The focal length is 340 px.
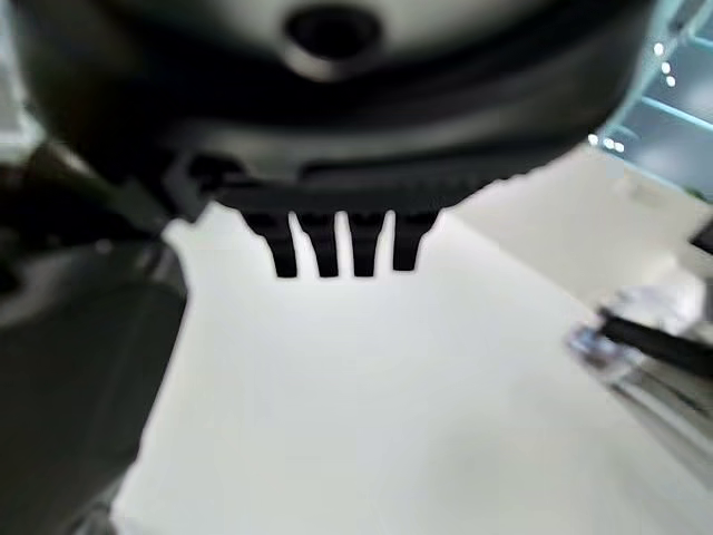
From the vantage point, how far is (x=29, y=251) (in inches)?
2.60

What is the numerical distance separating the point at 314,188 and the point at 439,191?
0.03m

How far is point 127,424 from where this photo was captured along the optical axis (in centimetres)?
9.9

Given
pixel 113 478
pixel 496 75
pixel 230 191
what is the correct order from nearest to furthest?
pixel 496 75
pixel 230 191
pixel 113 478

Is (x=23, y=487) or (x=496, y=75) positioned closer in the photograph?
(x=496, y=75)

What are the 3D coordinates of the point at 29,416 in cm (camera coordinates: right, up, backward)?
(-7.3, -3.1, -7.5)

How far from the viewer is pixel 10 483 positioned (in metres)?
0.08

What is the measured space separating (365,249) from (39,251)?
0.287ft

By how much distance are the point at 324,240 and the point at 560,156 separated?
0.251ft

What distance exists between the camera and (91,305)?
68 millimetres

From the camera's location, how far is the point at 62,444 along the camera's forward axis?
0.09 meters

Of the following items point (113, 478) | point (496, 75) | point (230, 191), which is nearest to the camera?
point (496, 75)

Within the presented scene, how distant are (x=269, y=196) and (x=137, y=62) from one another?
33 mm

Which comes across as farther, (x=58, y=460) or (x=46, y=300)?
(x=58, y=460)

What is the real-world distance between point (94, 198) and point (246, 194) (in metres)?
0.03

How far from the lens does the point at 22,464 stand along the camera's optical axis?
0.08 m

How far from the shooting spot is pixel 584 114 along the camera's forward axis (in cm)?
5.1

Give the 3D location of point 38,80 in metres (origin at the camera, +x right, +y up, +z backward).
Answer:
(-0.044, 0.028, -0.046)

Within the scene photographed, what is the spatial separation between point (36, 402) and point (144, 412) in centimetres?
3.2

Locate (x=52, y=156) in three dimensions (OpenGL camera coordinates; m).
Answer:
(-0.062, 0.025, -0.069)

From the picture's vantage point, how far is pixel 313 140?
54mm

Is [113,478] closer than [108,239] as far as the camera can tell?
No

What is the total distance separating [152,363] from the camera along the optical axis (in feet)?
0.30
